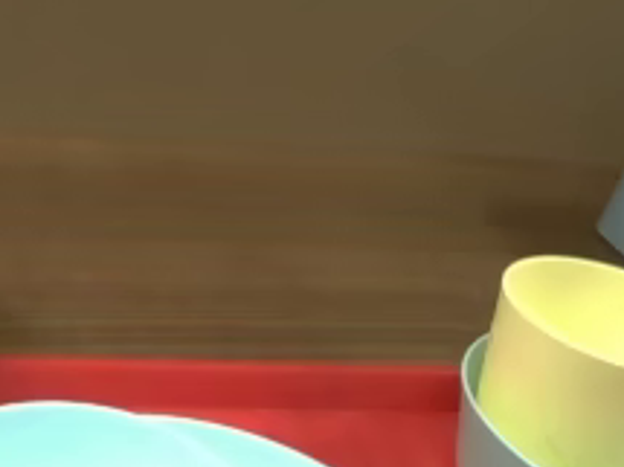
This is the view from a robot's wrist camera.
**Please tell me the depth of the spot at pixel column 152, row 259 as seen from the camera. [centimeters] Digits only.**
49.6

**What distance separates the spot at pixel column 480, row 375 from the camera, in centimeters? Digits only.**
38.5

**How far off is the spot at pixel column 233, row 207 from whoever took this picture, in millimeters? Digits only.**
568

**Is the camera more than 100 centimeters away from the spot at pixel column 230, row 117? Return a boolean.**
False

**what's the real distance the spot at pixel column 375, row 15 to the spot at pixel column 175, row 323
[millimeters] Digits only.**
289

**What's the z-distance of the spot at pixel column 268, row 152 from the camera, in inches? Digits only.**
25.7

